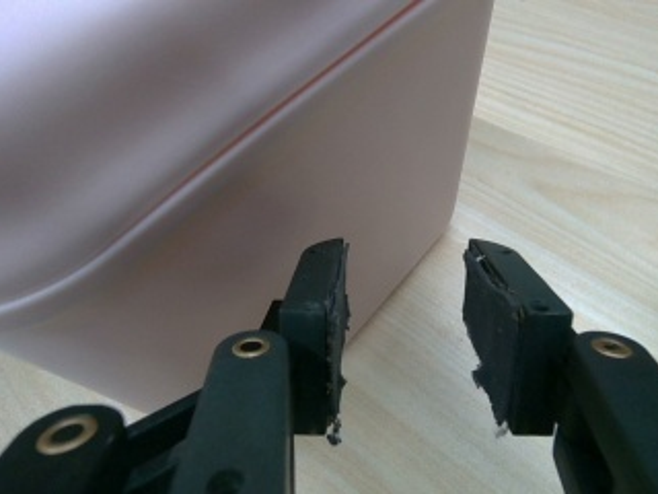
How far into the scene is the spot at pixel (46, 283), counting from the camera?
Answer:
~6.4 cm.
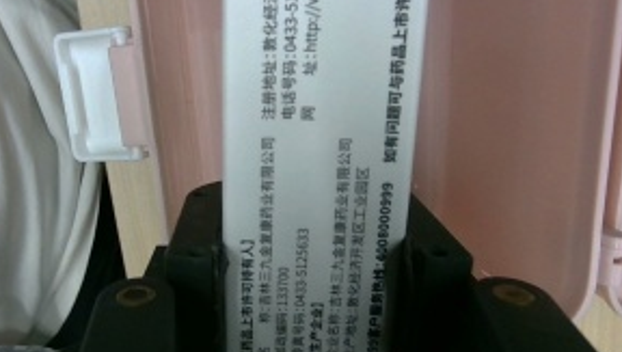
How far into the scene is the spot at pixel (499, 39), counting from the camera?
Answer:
~22.4 cm.
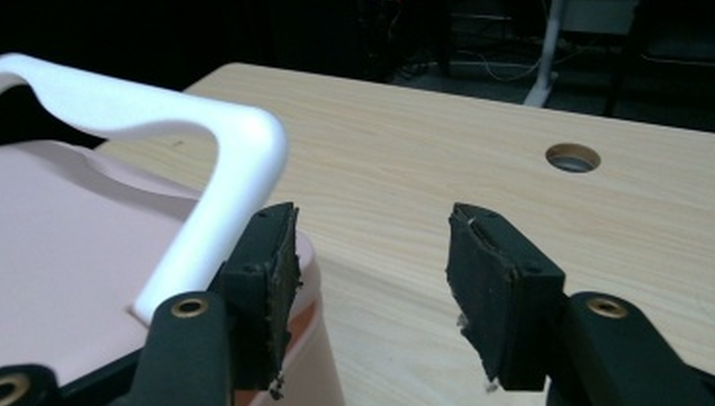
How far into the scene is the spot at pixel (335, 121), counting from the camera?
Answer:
~53.0 cm.
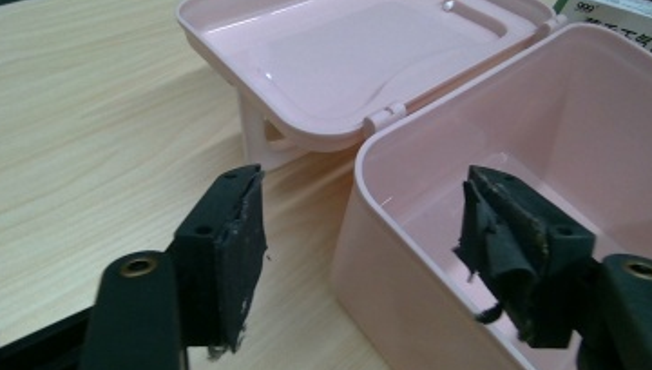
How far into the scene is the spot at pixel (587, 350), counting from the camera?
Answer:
~6.9 cm.
